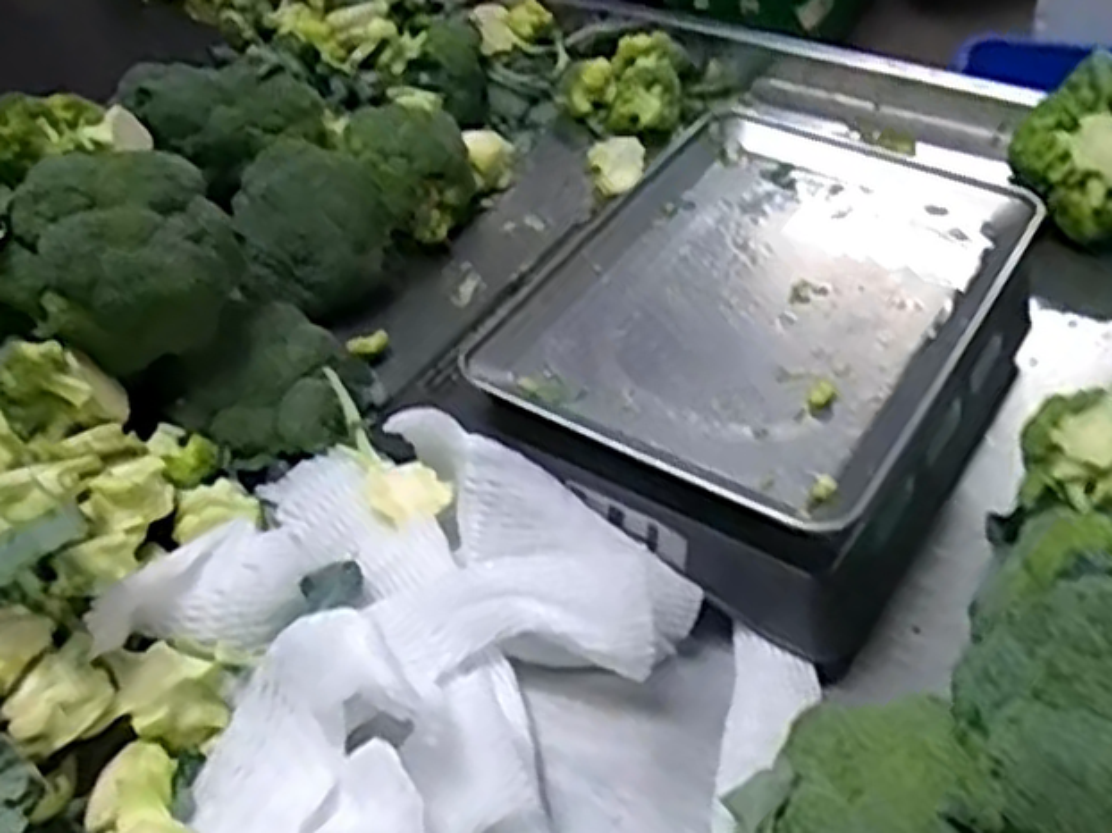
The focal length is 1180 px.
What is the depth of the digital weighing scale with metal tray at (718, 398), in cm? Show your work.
Opposite edges: (444, 344), (874, 623)
True size ~ 32.3 cm
Size in the image = sqrt((874 - 444)**2 + (623 - 344)**2) = 513 px
Depth = focal length * true size / size in the image = 1180 * 32.3 / 513 = 74.3 cm
